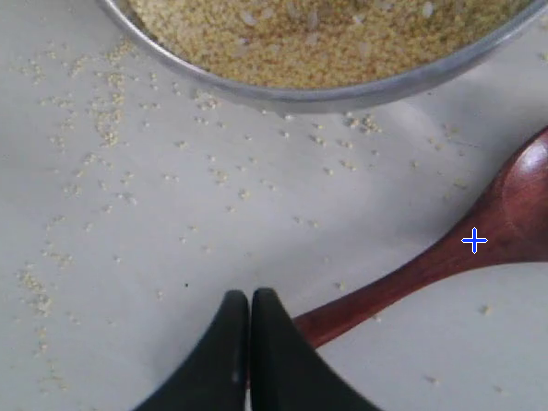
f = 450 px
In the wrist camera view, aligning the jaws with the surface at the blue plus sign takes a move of 2.9 inches to the right and 0.4 inches up.
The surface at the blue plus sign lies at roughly 5.8 inches from the camera.
